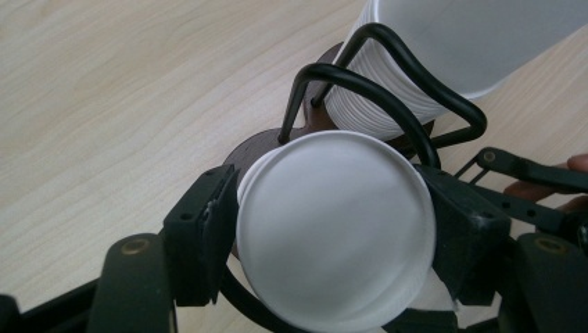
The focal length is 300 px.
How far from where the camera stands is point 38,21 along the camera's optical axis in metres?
0.220

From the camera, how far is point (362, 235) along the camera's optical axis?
0.085 metres

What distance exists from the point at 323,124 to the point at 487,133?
0.153 m

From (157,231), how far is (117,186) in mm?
43

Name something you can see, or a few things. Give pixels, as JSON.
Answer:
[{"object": "wire holder", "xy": [387, 89]}]

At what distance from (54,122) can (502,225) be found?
266 mm

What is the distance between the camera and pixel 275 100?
240mm

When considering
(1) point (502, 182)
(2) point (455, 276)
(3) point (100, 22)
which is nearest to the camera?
(2) point (455, 276)

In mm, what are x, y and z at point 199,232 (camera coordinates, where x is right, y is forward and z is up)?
(-22, 71, -15)

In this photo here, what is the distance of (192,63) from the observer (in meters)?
0.234

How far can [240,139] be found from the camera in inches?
9.17

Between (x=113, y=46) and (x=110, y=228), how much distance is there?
13.5cm

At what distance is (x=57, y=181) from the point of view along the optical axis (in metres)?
0.209

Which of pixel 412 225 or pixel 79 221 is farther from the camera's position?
pixel 79 221

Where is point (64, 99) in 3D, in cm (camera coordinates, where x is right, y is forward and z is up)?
(-16.6, 21.6, 4.9)

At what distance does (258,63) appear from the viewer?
0.794 ft

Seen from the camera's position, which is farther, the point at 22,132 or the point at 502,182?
the point at 502,182

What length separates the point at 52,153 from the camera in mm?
210
